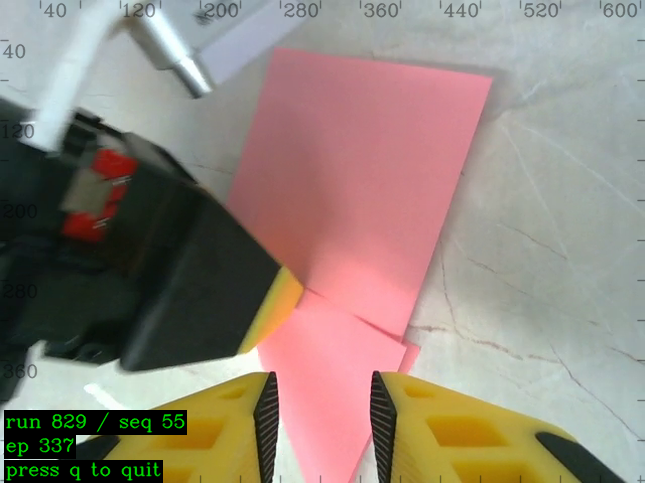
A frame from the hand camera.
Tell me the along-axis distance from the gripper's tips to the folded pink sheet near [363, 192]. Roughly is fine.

3in

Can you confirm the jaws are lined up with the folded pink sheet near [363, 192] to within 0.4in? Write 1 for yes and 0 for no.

0

